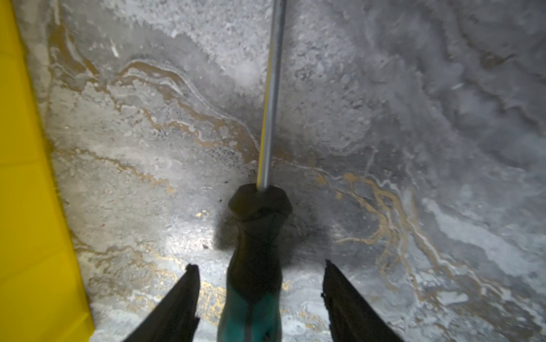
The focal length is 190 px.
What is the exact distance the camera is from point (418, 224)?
10.7 cm

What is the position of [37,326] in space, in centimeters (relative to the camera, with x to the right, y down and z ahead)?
(-11.5, 7.1, 9.0)

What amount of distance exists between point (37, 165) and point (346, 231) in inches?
6.48

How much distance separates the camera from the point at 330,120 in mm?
97

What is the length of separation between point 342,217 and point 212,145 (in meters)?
0.078

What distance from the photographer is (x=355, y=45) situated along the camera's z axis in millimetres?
90

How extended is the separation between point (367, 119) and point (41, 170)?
16.9cm

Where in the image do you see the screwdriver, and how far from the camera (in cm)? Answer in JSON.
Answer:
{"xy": [255, 252], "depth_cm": 8.6}

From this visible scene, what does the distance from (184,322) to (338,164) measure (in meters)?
0.095

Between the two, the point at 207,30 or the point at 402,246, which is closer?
the point at 207,30

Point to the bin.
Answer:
[23, 207]

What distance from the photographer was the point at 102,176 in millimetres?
101

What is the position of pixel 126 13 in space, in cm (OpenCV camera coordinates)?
(-7.0, -7.0, 8.6)

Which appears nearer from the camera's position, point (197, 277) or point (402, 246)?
point (197, 277)

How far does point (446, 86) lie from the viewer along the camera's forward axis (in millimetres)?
94

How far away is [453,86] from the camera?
0.095 metres

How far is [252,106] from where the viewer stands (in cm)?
9.5

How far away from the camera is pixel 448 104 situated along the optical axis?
9.6cm
